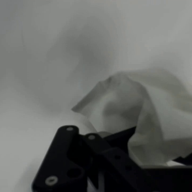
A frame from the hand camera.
Find the depth of the white napkin @ (172, 106). Answer in a sentence.
It's roughly 5.0 in from the lens.

Could you estimate how far the spot at pixel (126, 46) is from the camera? Tell me briefly.
5.9 in, roughly.

Tell me how far into the scene the spot at pixel (14, 184) sits, measured from the camera. Tell me briefly.
8.0 in or so.

Next, the distance between the spot at pixel (97, 27) and the white napkin @ (172, 106). Tell me briefly.
3.1 in

How far away from the viewer does the spot at pixel (120, 86) sit? Tell me briefly.
Estimated at 6.1 in.

